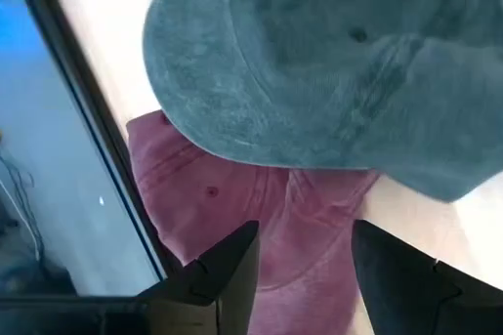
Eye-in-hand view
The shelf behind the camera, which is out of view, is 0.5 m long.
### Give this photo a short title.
Two caps below a gripper

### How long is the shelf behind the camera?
0.5 m

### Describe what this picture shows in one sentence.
A dark two-fingered gripper is held over a dusky red cap and a grey-teal cap on a pale surface, with a dark-edged, shiny panel on the left.

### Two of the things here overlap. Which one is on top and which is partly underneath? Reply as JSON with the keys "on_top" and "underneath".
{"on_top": "grey-teal cap", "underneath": "dusky red cap"}

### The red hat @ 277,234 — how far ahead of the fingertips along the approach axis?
5.8 centimetres.

